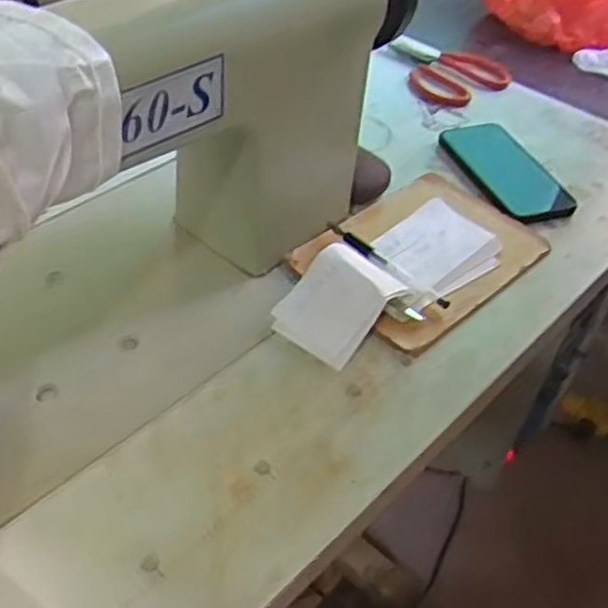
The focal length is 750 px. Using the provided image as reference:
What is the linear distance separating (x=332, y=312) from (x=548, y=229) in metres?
0.283

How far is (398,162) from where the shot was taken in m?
0.799

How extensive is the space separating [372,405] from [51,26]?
13.04 inches

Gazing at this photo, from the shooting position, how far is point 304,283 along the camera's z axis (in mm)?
600

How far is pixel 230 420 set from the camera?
1.763 feet

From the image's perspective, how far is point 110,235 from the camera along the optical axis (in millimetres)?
675

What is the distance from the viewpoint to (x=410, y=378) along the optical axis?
582 millimetres

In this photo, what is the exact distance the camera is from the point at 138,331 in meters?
0.587

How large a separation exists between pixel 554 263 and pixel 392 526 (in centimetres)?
71.2

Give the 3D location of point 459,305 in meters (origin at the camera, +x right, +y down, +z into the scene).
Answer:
(0.128, 0.002, 0.633)

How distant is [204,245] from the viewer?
2.158ft

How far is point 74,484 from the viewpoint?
479 millimetres

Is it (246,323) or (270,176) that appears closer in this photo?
(246,323)

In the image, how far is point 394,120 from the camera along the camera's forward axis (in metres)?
0.854

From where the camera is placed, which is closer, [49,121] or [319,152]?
[49,121]

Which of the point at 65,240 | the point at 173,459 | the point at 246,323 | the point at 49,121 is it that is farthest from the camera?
the point at 65,240

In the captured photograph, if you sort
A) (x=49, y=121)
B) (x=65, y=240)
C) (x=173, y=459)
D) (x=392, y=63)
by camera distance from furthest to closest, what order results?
(x=392, y=63) → (x=65, y=240) → (x=173, y=459) → (x=49, y=121)

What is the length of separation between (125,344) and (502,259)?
340mm

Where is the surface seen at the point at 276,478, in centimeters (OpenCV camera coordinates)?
(-1.9, 11.9, 50.7)

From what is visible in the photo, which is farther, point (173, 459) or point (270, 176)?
point (270, 176)

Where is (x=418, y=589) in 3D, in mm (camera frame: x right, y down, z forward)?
(185, 465, 1229)

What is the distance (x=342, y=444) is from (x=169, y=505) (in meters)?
0.128

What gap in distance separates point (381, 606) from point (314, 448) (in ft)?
2.541
